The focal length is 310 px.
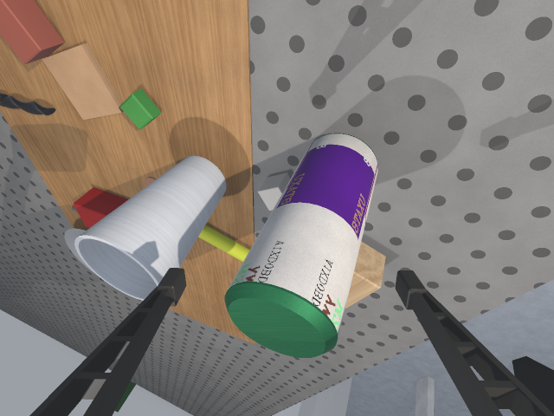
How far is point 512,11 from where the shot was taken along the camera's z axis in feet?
0.464

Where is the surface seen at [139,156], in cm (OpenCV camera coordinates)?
(-13.3, -5.0, 30.1)

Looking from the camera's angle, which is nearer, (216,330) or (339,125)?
(339,125)

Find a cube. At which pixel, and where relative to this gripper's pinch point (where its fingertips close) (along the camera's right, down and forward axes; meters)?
(273, 189), offset (-0.009, -0.047, 0.096)

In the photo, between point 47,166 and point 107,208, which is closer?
point 107,208

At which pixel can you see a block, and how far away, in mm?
[366, 274], 248 mm

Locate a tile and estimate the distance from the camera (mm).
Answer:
(84, 82), 257 mm

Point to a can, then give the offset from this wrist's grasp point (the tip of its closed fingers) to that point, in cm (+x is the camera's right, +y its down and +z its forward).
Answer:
(307, 251), offset (0.7, -1.4, -1.0)

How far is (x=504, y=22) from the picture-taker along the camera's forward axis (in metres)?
0.145

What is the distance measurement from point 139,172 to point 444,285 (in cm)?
30.8

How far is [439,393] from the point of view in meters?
2.199

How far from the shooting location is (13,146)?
1.246 ft

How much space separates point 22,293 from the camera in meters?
0.891

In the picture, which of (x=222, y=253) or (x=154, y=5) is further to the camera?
(x=222, y=253)

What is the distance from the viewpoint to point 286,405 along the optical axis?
66.3cm

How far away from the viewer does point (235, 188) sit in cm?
28.1

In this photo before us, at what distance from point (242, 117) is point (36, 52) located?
0.531 feet

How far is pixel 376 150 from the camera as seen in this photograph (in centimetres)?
20.9

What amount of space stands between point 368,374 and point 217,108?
2.681 metres

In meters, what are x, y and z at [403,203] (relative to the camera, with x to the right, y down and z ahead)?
(0.094, -0.004, 0.229)

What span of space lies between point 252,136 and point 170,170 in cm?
7.5

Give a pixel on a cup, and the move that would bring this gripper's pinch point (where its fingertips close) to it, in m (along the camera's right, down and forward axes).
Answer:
(153,228), offset (-0.088, -0.019, 0.063)
